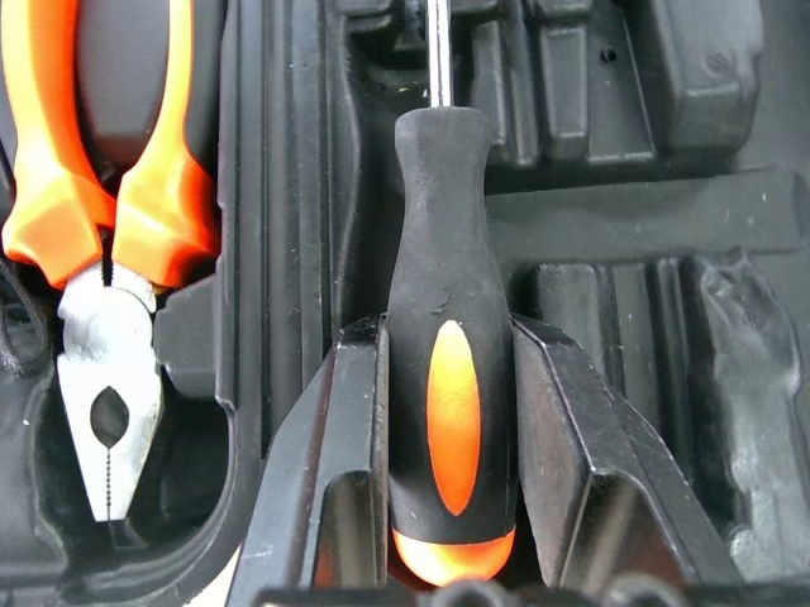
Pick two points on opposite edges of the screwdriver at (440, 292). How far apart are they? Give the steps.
Actual size ~ 1.9 cm
Edge pixels: (390, 293), (504, 291)
Size in pixels = sqrt((504 - 390)**2 + (293 - 291)**2) = 114 px
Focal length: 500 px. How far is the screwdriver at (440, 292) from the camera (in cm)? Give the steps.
Distance = focal length * actual size / size in pixels = 500 * 1.9 / 114 = 8.3 cm
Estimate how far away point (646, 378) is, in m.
0.099
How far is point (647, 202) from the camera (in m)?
0.108
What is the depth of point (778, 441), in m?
0.086
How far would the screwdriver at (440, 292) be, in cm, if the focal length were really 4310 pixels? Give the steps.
Distance = focal length * actual size / size in pixels = 4310 * 1.9 / 114 = 71.8 cm
